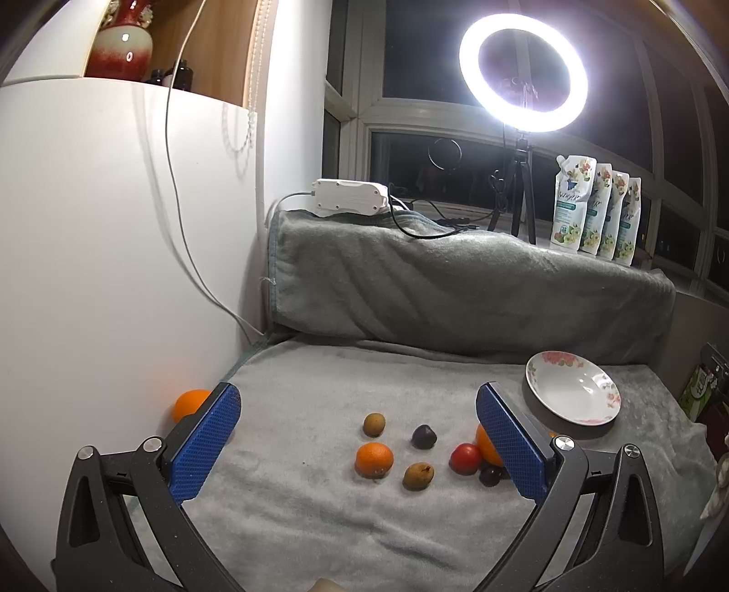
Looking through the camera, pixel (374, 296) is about 16.8 inches away.
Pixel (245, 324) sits 16.8 inches from the camera.
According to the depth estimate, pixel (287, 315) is 16.6 inches from the camera.
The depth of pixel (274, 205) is 17.6 inches.
